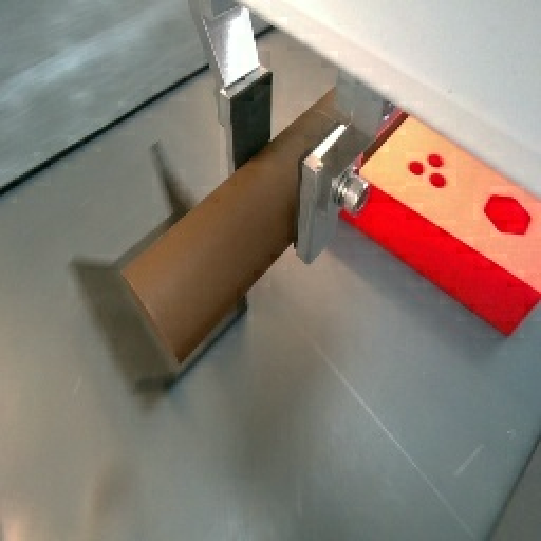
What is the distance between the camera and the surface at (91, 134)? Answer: 422 millimeters
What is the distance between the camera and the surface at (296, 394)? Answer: 264 millimeters
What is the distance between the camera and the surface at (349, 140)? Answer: 109 millimeters
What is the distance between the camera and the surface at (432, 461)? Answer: 236 millimeters
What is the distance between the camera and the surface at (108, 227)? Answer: 356 millimeters
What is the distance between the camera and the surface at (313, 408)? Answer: 258 millimeters
